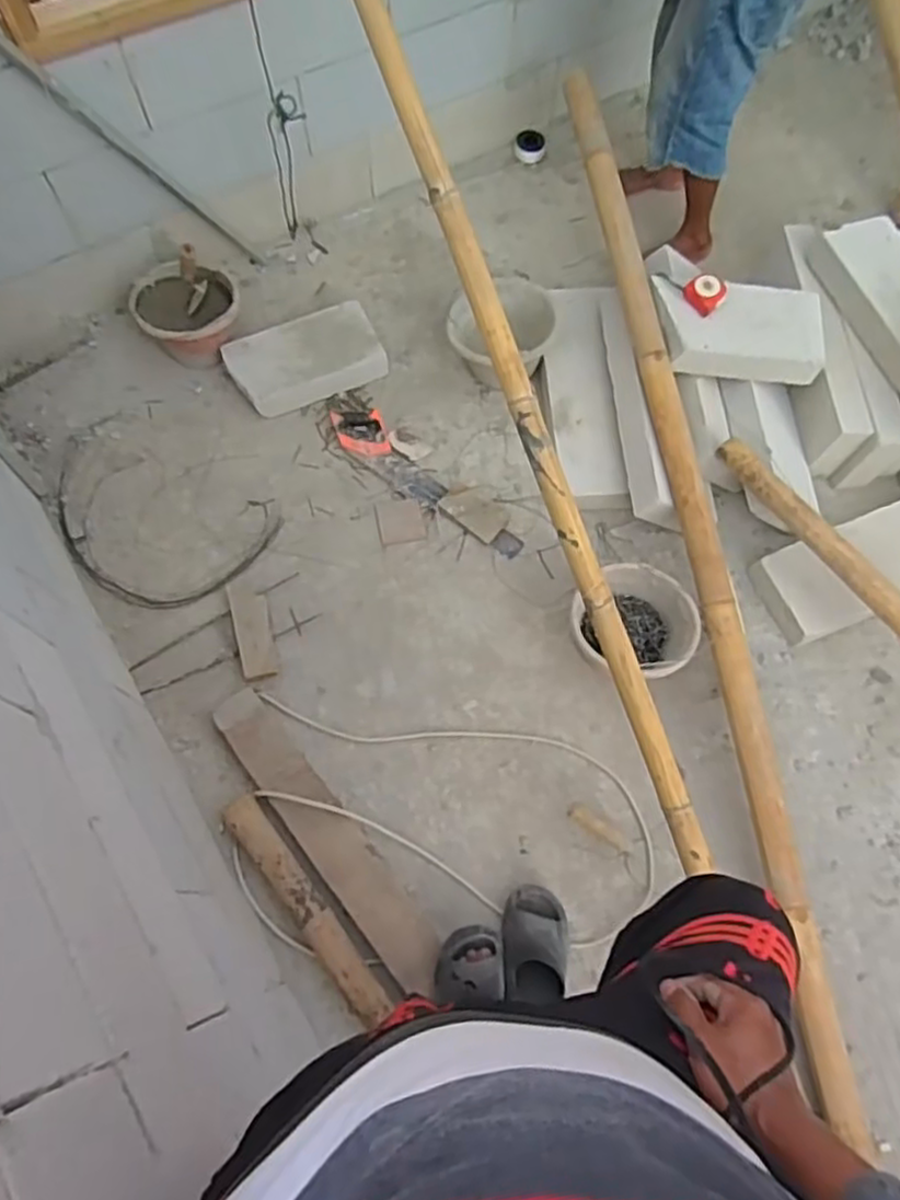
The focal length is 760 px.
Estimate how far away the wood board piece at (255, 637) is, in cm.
158.9
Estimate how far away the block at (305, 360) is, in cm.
182.4
